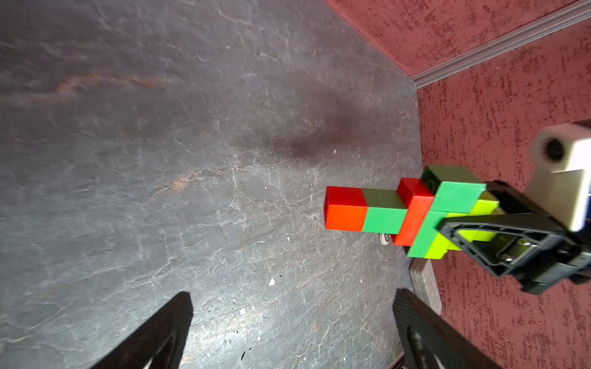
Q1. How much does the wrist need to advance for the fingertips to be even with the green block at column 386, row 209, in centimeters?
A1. The green block at column 386, row 209: 10.8 cm.

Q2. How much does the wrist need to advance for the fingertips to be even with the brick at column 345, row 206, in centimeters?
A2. The brick at column 345, row 206: 11.0 cm.

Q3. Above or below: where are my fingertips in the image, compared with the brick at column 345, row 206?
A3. The fingertips appear below the brick at column 345, row 206 in the image.

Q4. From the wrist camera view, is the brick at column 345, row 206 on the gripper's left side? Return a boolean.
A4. False

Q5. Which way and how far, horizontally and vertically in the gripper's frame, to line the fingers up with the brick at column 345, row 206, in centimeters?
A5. It's 5.2 cm right and 2.3 cm down in the gripper's frame.

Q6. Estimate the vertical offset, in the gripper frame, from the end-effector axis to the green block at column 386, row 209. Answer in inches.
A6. Shift 1.0 in down.

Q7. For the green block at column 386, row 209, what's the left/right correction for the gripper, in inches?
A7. 3.6 in right or so.

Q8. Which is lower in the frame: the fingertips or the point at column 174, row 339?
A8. The point at column 174, row 339 is lower in the frame.

